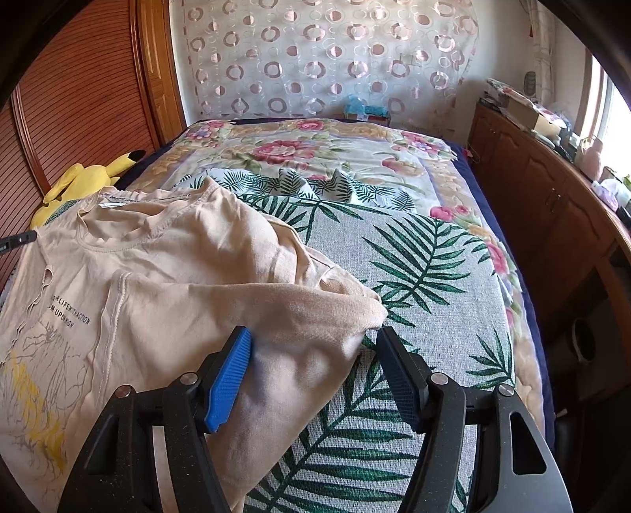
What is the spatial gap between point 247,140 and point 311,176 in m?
0.491

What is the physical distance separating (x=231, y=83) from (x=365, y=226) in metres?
1.992

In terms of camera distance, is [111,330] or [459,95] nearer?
[111,330]

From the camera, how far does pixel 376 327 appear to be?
0.385ft

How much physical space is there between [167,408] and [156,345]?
74 mm

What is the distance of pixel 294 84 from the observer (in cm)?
140.0

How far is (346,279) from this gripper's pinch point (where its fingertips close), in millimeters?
35

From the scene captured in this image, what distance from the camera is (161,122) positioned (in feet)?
3.103

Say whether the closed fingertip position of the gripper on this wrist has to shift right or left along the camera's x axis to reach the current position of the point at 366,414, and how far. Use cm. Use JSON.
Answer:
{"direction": "right", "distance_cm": 2.4}

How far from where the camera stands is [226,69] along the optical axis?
4.281ft

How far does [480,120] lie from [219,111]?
2.035 metres

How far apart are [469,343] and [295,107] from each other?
1921mm

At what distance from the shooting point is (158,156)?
33.49 inches

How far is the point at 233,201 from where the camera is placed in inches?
7.08

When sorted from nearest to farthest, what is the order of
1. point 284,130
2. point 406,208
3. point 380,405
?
point 380,405, point 406,208, point 284,130

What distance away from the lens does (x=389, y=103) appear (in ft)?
4.557

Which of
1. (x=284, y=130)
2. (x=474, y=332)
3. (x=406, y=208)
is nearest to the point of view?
(x=474, y=332)

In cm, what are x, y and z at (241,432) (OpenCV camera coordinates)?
(-3.3, 7.3, 8.8)

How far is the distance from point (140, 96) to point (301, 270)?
1318mm

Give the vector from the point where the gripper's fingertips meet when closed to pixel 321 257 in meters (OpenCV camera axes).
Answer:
(0.003, -0.044, 0.015)

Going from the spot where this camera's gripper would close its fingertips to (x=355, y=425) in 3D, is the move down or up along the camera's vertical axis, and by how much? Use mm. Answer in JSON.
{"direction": "down", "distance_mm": 38}

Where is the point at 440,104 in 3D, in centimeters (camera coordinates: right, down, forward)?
(90.3, -118.5, 127.6)

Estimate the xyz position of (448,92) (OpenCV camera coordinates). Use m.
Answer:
(0.956, -1.255, 1.189)

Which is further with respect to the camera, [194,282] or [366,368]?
[194,282]

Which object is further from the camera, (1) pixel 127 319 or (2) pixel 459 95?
(2) pixel 459 95

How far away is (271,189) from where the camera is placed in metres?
0.674

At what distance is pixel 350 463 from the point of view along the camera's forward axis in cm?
8.6
